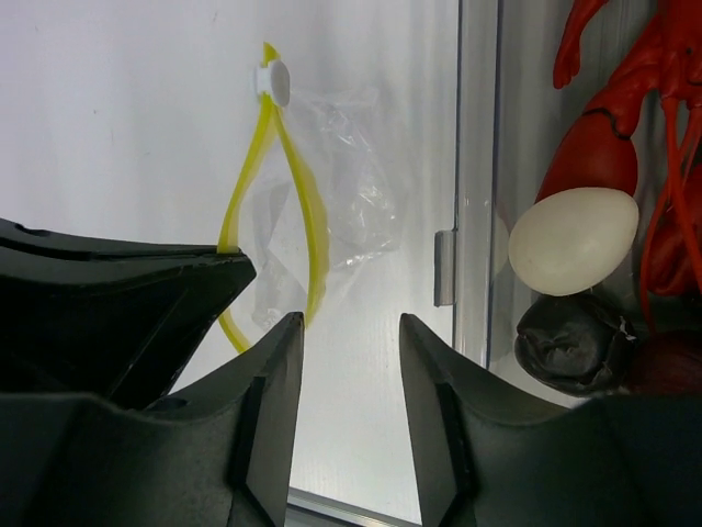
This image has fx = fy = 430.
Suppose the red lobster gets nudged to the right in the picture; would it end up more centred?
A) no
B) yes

A

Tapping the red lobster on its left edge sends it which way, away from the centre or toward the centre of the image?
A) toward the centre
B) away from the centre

B

